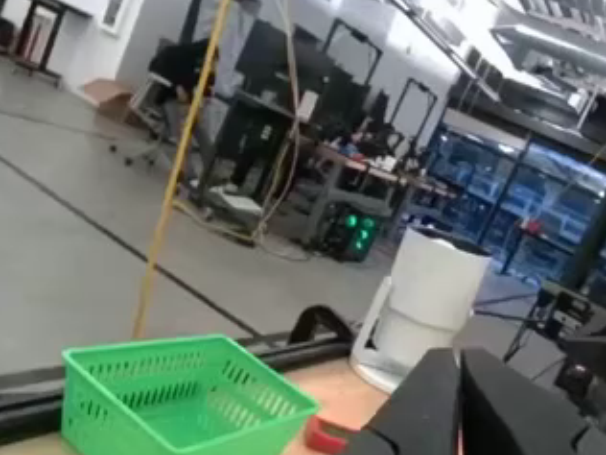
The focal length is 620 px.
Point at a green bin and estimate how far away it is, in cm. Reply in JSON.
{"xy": [185, 415], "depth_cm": 47.4}
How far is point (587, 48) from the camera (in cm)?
443.2
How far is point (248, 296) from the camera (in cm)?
324.2
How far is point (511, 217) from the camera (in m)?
4.598
